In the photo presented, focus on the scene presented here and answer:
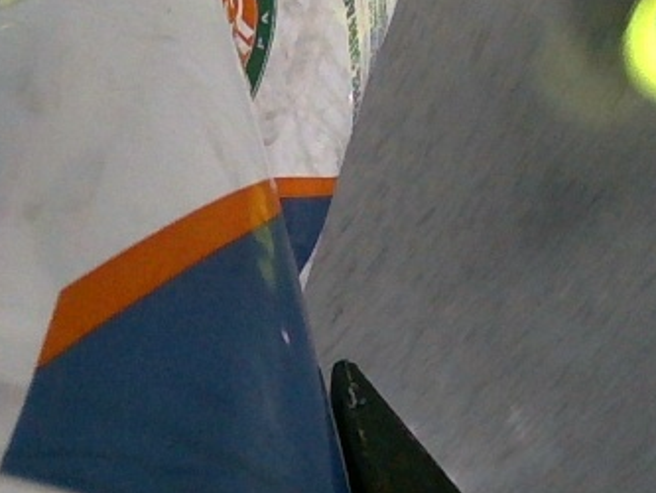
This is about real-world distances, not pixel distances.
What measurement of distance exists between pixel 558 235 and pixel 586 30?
107mm

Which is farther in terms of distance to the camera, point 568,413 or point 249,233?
point 568,413

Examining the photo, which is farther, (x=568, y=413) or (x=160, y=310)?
(x=568, y=413)

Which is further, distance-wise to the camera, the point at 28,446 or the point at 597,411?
the point at 597,411

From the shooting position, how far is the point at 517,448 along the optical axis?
1.309ft

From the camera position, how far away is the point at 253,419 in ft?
0.229

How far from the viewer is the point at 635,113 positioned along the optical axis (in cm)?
43.2

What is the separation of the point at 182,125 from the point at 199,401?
0.107 ft

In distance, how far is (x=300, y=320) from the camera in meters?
0.083

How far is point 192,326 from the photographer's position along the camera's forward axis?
70 millimetres

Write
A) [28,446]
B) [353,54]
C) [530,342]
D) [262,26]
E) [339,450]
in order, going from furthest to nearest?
1. [530,342]
2. [353,54]
3. [262,26]
4. [339,450]
5. [28,446]

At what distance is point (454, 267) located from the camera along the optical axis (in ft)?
1.262

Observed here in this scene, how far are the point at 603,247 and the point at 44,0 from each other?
376 millimetres

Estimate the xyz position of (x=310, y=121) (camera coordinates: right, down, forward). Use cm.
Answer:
(-0.3, -2.2, 14.0)

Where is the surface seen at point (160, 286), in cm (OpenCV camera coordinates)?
(-1.5, 0.4, 7.0)

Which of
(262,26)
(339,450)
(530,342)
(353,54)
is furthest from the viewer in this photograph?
(530,342)

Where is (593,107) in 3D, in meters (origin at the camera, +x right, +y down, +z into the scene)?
(0.136, -0.072, 0.421)

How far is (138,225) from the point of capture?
0.073 m

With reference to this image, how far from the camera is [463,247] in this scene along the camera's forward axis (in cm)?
38.7

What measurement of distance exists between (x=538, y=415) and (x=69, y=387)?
372 millimetres

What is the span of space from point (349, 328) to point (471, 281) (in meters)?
0.068

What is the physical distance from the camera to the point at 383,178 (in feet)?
1.207

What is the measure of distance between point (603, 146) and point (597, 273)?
0.065 metres
